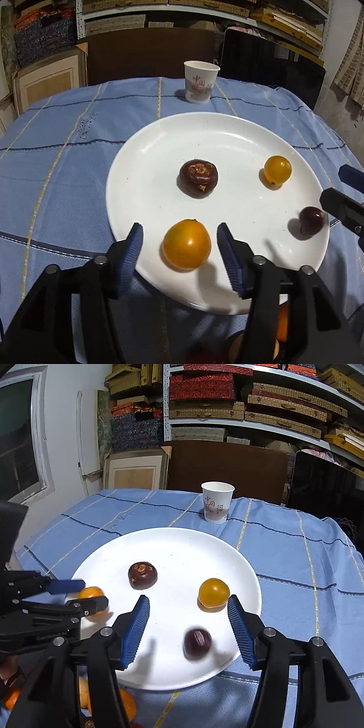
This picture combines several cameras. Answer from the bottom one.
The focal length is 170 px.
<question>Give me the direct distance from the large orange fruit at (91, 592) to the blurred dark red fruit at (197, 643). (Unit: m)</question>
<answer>0.132m</answer>
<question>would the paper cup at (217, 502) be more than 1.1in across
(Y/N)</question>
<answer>Y</answer>
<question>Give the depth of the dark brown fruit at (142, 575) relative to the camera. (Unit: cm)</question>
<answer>22.9cm</answer>
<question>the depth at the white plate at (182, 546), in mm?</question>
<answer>297mm</answer>
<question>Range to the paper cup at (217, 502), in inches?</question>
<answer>13.8in</answer>
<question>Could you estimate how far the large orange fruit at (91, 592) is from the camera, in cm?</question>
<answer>17.6cm</answer>
